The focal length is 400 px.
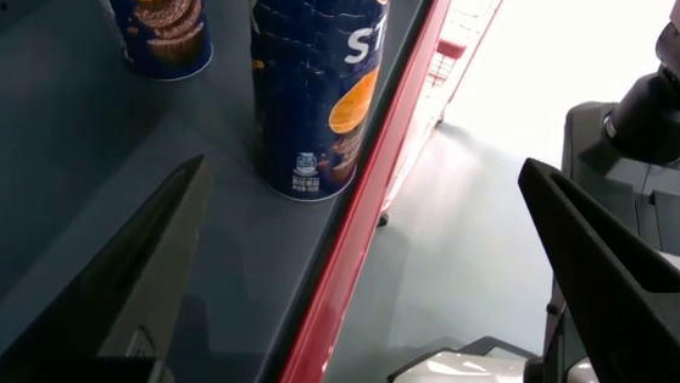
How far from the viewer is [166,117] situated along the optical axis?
0.917 ft

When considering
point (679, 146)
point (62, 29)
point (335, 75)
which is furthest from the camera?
point (679, 146)

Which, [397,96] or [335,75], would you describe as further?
[397,96]

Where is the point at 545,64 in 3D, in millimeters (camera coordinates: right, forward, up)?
(976, 1897, 607)

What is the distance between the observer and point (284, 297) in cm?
21.9

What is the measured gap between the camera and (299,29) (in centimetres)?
16.0

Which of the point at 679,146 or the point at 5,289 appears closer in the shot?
the point at 5,289

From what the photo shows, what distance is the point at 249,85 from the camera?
307 millimetres

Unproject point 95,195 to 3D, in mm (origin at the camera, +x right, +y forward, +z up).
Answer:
(-149, 241, -3)

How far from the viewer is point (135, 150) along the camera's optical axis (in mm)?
262

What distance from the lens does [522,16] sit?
1.988m

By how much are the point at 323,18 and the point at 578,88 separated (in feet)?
6.771

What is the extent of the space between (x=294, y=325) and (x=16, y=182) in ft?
0.621

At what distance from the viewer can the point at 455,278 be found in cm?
131.0

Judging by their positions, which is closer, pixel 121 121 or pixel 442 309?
pixel 121 121

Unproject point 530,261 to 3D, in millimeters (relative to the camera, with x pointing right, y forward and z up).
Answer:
(655, 1381, -242)

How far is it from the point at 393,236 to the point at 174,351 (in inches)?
47.37

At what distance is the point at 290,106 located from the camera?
19.4cm

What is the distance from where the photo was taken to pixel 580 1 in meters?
1.983

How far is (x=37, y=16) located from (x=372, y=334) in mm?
1081

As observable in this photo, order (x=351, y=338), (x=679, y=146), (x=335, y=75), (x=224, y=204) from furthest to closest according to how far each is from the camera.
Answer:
(x=351, y=338), (x=679, y=146), (x=224, y=204), (x=335, y=75)

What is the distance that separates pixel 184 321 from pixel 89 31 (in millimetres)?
255

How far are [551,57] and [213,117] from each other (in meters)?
2.048
